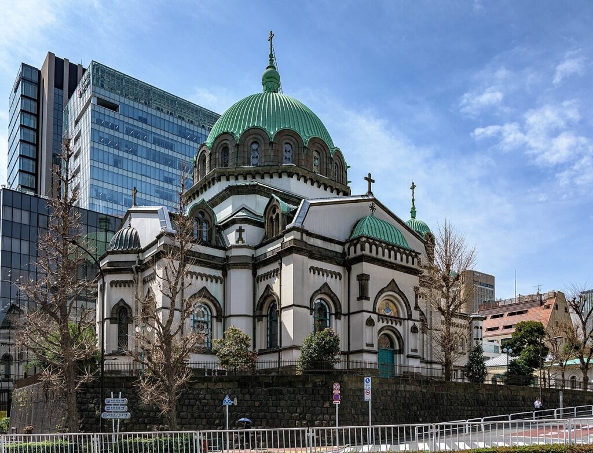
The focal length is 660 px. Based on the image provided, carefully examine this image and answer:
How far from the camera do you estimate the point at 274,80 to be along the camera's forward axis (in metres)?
52.0

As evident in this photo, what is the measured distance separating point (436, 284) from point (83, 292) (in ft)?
137

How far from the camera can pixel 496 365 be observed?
67438 mm

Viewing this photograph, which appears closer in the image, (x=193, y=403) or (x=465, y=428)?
(x=465, y=428)

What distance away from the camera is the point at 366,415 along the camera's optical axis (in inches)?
1190

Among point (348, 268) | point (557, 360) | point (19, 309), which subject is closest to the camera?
point (348, 268)

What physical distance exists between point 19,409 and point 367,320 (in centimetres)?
2114

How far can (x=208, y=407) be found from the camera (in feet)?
100

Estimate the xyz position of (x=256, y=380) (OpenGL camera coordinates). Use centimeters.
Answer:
(-182, -705, -3048)

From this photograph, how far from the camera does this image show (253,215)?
42875 millimetres

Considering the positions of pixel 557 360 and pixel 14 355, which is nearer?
pixel 557 360

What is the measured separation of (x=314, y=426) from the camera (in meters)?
29.3

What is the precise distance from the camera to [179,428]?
30.1 m

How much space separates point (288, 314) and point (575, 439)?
60.0 feet

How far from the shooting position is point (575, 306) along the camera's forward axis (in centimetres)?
5181

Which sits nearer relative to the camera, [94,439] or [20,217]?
[94,439]

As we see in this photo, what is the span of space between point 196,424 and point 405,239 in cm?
1869

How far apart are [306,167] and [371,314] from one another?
40.7 ft

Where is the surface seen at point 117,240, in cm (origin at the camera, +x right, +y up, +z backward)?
(-1173, -89, -4350)

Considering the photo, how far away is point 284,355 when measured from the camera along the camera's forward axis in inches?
1452

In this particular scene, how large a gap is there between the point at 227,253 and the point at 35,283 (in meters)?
11.3

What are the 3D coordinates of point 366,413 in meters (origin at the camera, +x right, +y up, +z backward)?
(3.18, -8.51, -30.27)

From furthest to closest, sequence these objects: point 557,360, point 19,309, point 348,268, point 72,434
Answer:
point 19,309
point 557,360
point 348,268
point 72,434
